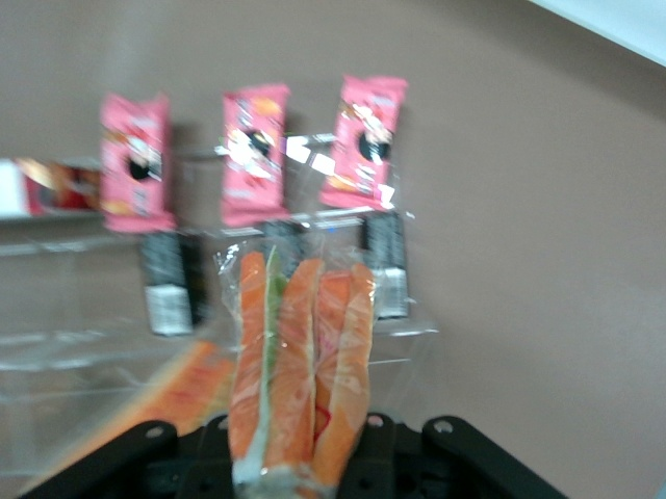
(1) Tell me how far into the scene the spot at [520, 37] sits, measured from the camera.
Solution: About 16.0 inches from the camera.
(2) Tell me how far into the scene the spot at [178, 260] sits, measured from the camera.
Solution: About 10.7 inches from the camera.
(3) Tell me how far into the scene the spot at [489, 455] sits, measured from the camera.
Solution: About 3.4 inches from the camera.
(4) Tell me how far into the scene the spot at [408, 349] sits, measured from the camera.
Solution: About 16.7 inches from the camera.
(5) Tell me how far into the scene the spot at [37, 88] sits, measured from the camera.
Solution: About 16.2 inches from the camera.
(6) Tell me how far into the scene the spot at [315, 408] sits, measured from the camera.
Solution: About 4.0 inches from the camera.
